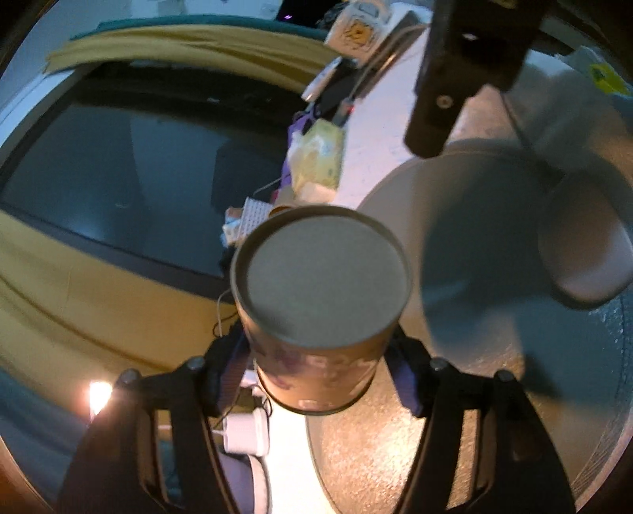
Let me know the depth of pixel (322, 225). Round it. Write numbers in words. nine centimetres
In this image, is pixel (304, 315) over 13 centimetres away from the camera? nope
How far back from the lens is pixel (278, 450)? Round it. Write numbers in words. twenty-nine centimetres
